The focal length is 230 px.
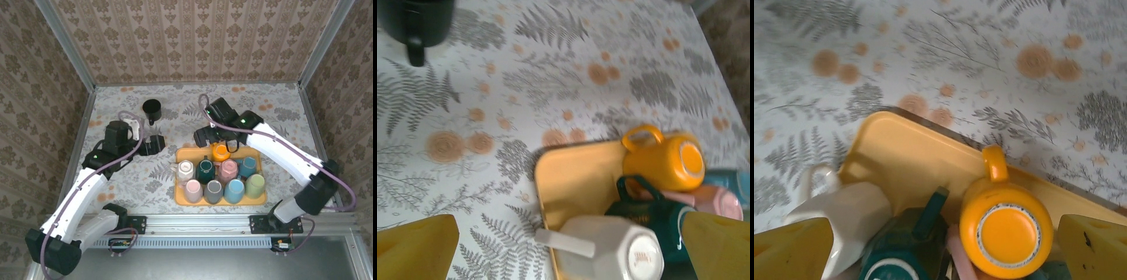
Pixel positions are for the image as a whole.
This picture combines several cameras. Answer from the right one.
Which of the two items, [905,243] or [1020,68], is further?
[1020,68]

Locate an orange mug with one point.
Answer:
[1007, 233]

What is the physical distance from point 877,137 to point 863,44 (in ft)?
0.45

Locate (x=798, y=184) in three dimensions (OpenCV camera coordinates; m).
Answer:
(-0.199, 0.063, 0.312)

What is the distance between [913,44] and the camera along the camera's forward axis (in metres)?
0.31

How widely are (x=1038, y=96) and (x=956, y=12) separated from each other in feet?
0.53

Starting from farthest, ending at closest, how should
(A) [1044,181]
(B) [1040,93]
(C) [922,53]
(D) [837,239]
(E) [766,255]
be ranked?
(C) [922,53] > (B) [1040,93] > (A) [1044,181] > (D) [837,239] > (E) [766,255]

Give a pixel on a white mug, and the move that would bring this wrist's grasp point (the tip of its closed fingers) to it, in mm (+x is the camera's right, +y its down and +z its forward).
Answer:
(841,219), offset (-89, 34, 105)

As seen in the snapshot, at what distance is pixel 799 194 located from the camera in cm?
22.7

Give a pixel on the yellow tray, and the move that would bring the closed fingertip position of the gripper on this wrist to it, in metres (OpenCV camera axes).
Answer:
(905, 157), offset (-0.048, -0.013, 0.203)

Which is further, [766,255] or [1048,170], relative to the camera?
[1048,170]

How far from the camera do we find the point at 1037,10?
0.30 metres

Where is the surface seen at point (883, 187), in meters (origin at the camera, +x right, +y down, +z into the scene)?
(-0.077, 0.061, 0.297)

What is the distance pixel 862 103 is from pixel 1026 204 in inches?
9.58

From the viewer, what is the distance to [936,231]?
234 millimetres

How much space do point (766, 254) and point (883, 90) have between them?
0.27 m

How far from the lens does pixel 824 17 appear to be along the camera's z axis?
332 mm

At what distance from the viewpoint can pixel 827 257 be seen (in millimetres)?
89

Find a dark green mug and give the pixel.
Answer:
(908, 248)

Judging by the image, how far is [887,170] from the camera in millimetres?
298

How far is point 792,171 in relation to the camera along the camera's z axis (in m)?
0.32
